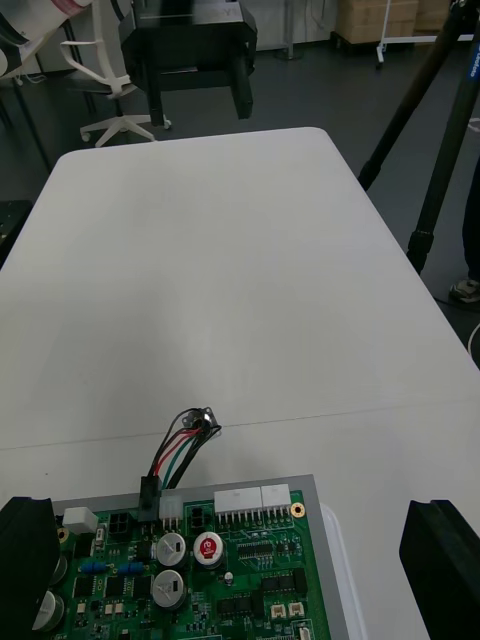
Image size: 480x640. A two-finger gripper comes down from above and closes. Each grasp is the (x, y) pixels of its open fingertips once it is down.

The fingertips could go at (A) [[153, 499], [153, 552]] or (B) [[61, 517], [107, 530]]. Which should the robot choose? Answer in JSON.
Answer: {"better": "B", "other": "misses"}

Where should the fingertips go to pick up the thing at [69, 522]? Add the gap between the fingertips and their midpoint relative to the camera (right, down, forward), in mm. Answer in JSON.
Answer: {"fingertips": [[80, 551], [89, 499]], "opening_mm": 32, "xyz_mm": [-99, 135, 258]}

